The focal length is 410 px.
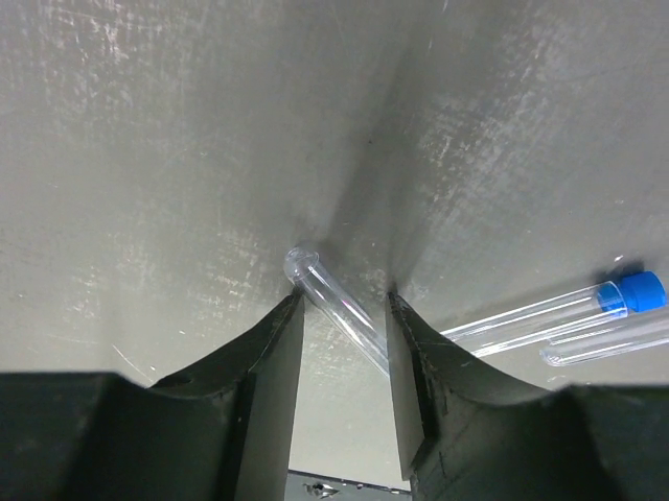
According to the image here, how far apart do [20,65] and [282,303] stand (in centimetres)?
9.3

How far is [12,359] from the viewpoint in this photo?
176 mm

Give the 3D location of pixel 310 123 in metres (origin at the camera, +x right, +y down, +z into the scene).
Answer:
(-0.008, -0.034, 0.109)

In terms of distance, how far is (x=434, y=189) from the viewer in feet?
0.395

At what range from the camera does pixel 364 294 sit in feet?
0.483

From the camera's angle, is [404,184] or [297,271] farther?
[297,271]

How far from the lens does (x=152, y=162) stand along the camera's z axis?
117 millimetres

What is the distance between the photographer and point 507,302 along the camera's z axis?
0.148 m

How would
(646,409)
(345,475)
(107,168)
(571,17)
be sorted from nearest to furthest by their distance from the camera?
(646,409) < (571,17) < (107,168) < (345,475)

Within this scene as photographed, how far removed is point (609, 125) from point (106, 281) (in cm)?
16.7

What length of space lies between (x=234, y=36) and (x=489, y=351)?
14.3 cm

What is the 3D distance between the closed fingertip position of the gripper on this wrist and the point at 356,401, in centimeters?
6.5

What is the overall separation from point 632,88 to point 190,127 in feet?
0.377

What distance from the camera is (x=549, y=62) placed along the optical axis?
9.8cm

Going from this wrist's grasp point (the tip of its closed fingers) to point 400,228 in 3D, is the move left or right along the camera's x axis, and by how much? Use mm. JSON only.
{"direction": "right", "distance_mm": 18}

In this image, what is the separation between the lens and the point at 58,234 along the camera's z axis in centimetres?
13.3

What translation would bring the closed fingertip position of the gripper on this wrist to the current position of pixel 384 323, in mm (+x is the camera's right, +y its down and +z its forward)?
(16, 8, 7)

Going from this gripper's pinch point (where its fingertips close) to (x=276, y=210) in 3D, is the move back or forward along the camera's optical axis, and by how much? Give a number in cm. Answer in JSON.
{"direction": "back", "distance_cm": 2.3}

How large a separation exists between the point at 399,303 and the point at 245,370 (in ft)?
0.207

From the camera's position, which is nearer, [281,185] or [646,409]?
[646,409]

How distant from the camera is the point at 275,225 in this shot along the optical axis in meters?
0.130

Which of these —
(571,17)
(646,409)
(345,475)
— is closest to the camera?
(646,409)

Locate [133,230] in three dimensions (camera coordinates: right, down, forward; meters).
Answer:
(-0.067, -0.007, 0.132)

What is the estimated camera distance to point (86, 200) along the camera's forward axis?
0.125 meters

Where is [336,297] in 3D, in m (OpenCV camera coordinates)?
(-0.001, 0.017, 0.148)

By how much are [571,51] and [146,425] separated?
4.50 inches

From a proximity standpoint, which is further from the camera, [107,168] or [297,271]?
[297,271]
